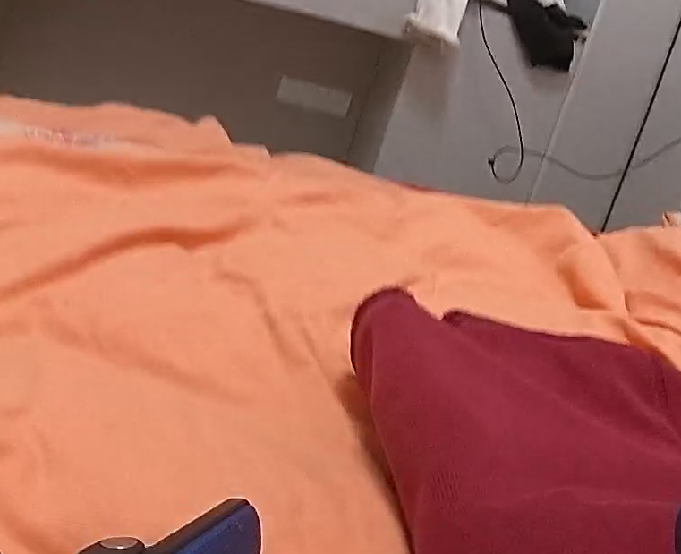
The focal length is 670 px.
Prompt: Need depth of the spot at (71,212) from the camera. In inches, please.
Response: 18 inches

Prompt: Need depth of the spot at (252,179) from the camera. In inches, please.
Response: 25 inches

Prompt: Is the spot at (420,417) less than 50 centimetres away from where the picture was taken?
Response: yes

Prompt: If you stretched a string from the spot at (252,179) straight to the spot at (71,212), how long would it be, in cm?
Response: 22 centimetres

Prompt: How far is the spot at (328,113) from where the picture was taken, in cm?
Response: 231 centimetres

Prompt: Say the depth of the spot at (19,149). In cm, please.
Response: 51 centimetres

